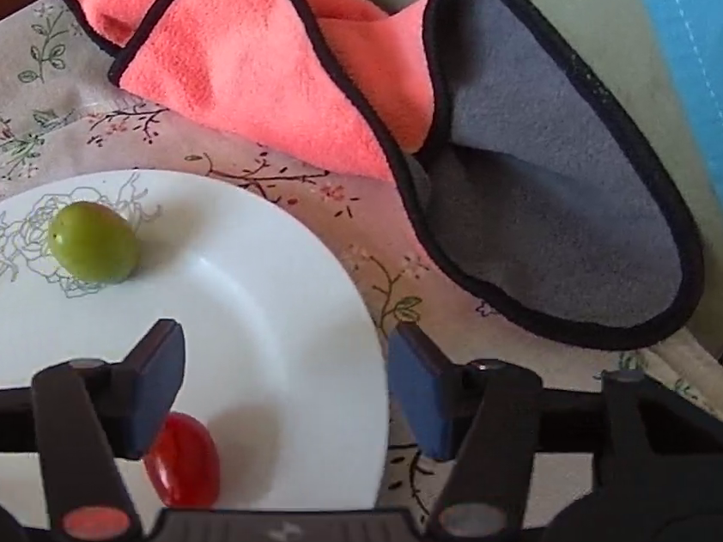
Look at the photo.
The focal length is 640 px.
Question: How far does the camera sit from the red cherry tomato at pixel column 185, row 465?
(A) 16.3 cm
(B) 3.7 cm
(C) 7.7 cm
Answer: (A)

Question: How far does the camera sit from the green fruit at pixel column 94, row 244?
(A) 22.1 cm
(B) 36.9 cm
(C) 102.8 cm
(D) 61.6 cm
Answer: (A)

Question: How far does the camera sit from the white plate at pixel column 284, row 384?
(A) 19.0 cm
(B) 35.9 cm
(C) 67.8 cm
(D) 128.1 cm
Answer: (A)

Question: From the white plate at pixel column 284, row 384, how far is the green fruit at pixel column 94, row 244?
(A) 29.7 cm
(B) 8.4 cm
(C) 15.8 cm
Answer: (B)

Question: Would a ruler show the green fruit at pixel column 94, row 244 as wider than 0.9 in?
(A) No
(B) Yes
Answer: (B)

